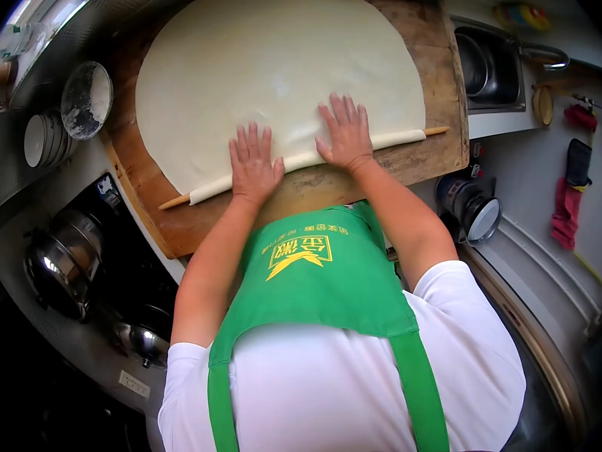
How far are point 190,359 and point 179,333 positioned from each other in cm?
6.6

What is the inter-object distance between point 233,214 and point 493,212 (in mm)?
1374

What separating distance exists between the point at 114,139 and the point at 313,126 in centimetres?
50.1

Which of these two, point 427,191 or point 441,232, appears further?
point 427,191

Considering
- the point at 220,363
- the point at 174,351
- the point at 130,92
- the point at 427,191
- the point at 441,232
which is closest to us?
the point at 220,363

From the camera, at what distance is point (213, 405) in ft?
0.535

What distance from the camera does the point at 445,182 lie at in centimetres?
134.5

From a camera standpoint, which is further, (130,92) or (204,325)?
(130,92)

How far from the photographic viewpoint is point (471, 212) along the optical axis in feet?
3.453

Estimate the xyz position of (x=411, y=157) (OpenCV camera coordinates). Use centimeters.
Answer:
(29.6, -18.1, 55.2)

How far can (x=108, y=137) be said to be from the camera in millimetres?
412

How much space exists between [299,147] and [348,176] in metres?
0.145

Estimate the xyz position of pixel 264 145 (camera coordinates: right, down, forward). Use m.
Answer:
(-0.076, -0.166, 0.457)

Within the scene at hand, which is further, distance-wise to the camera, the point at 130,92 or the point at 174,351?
the point at 130,92

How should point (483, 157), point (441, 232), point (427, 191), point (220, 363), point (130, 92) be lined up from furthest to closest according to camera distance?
point (427, 191), point (483, 157), point (130, 92), point (441, 232), point (220, 363)

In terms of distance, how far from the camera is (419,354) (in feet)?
0.529

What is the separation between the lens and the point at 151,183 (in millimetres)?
487

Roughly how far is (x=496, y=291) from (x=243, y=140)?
1615mm

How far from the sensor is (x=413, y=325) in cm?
18.8

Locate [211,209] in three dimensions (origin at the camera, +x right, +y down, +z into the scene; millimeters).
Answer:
(-232, -42, 570)

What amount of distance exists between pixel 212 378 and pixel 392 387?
175mm

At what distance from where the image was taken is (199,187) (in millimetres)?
508

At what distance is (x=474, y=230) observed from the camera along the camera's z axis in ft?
3.465
